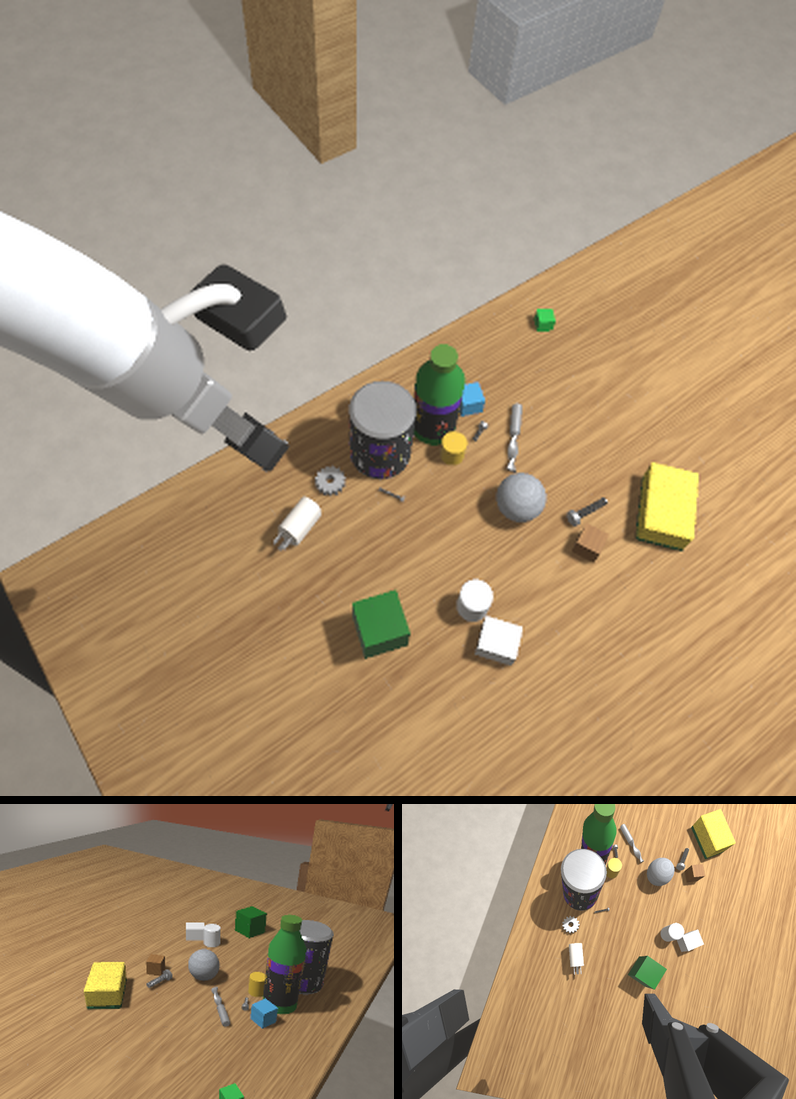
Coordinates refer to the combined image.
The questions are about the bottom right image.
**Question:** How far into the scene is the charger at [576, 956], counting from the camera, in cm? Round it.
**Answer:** 37 cm

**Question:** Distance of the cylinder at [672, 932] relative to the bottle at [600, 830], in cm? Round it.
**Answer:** 23 cm

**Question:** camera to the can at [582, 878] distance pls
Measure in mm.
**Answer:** 304 mm

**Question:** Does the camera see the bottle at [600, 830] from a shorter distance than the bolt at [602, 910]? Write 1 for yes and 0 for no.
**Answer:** 1

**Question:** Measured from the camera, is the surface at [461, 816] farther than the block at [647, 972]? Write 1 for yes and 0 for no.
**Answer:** 1

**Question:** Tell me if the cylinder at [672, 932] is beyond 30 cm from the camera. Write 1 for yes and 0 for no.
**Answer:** 1

